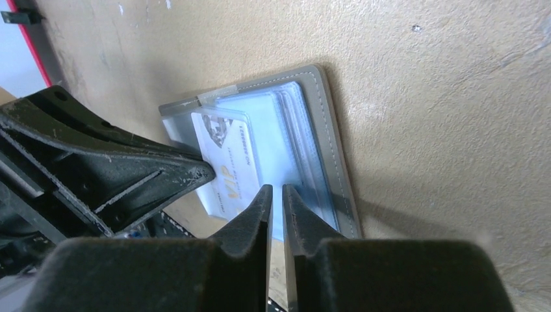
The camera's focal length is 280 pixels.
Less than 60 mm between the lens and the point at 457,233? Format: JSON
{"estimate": false}
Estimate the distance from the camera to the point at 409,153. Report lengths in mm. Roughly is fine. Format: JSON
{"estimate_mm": 112}
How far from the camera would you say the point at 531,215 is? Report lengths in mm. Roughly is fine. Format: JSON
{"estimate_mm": 93}
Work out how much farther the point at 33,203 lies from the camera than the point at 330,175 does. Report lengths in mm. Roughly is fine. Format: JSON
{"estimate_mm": 28}
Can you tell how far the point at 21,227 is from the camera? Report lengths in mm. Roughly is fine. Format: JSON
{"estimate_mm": 184}
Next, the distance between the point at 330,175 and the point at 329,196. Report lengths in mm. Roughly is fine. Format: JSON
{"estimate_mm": 13}
